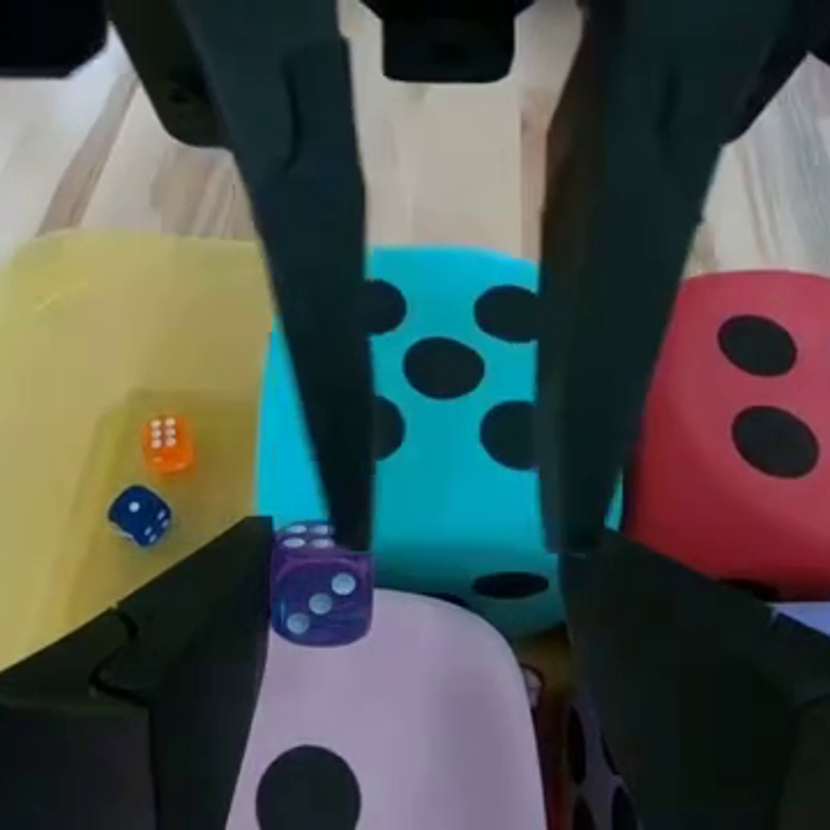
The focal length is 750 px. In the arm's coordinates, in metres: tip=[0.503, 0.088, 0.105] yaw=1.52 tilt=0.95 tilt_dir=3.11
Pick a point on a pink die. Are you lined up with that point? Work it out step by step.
Pink die: at (395, 734)
Spot straight below the gripper: (409, 620)
Error right in the image ≈ -0.003 m
Error up in the image ≈ -0.020 m
Image right, in the arm's axes = (cos(yaw), sin(yaw)) = (cos(1.52), sin(1.52)) = (0.051, 0.999)
Image up, in the arm's axes = (-sin(yaw), cos(yaw)) = (-0.999, 0.051)
Move = error right × image right + error up × image up = -0.003 × (0.051, 0.999) + (-0.020) × (-0.999, 0.051) = (0.020, -0.004) m
Target = tip + move = (0.503, 0.088) + (0.020, -0.004) = (0.523, 0.084) m
Length of the move = √(0.020² + (-0.004)²) = 0.02040 m
Lined up (within 0.02 m)? 0.02040 ≥ 0.02, so no
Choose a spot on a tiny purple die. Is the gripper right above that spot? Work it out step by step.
Tiny purple die: at (317, 572)
Spot straight below the gripper: (409, 620)
Error right in the image ≈ -0.015 m
Error up in the image ≈ -0.006 m, ignoring height (the point only appears above the landing spot because of the viewpoint)
Image right, in the arm's axes = (cos(yaw), sin(yaw)) = (cos(1.52), sin(1.52)) = (0.051, 0.999)
Image up, in the arm's axes = (-sin(yaw), cos(yaw)) = (-0.999, 0.051)
Move = error right × image right + error up × image up = -0.015 × (0.051, 0.999) + (-0.006) × (-0.999, 0.051) = (0.005, -0.015) m
Target = tip + move = (0.503, 0.088) + (0.005, -0.015) = (0.508, 0.073) m
Length of the move = √(0.005² + (-0.015)²) = 0.016 m
Lined up (within 0.02 m)? 0.016 < 0.02, so yes
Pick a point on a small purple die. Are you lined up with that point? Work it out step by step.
Small purple die: at (139, 508)
Spot straight below the gripper: (409, 620)
Error right in the image ≈ -0.075 m
Error up in the image ≈ 0.055 m
Image right, in the arm's axes = (cos(yaw), sin(yaw)) = (cos(1.52), sin(1.52)) = (0.051, 0.999)
Image up, in the arm's axes = (-sin(yaw), cos(yaw)) = (-0.999, 0.051)
Move = error right × image right + error up × image up = -0.075 × (0.051, 0.999) + 0.055 × (-0.999, 0.051) = (-0.059, -0.072) m
Target = tip + move = (0.503, 0.088) + (-0.059, -0.072) = (0.444, 0.016) m
Length of the move = √((-0.059)² + (-0.072)²) = 0.093 m
Lined up (within 0.02 m)? 0.093 ≥ 0.02, so no
